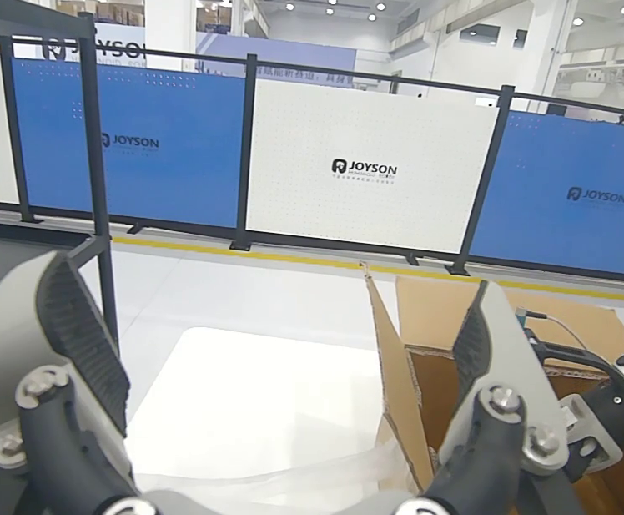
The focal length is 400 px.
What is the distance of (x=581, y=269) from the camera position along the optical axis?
2.768 meters

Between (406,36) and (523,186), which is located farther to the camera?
(406,36)

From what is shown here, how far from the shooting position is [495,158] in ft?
8.179

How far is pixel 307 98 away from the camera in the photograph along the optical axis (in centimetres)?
235.9

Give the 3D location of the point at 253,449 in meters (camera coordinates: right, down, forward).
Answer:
(-0.073, 0.242, 0.489)

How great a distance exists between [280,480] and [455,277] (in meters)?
2.445

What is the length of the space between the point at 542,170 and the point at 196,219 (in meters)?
2.197

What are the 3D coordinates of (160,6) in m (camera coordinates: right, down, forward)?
(-1.491, -2.488, 3.789)

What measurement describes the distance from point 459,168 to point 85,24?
232.7cm

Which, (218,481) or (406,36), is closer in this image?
(218,481)

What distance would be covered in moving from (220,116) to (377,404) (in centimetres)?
219.3

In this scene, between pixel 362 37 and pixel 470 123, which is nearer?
pixel 470 123

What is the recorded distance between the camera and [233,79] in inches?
91.10

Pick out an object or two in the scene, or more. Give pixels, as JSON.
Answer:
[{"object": "box", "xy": [394, 341]}]

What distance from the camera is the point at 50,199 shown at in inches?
99.02

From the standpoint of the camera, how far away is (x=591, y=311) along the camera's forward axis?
0.548m

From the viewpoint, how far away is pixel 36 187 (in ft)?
8.121

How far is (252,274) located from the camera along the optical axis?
2.336 m
